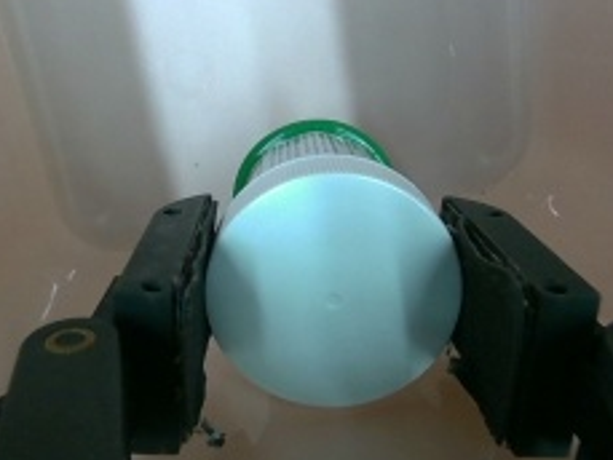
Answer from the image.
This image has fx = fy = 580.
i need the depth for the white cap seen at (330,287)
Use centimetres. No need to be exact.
8 cm.
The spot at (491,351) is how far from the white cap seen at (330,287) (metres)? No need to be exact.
0.02 m.
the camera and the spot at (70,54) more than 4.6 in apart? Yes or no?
Yes.
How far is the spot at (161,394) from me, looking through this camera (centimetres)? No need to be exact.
7 cm.
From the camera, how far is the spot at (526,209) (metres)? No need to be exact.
0.19 m.
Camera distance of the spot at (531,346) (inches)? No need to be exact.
3 in.
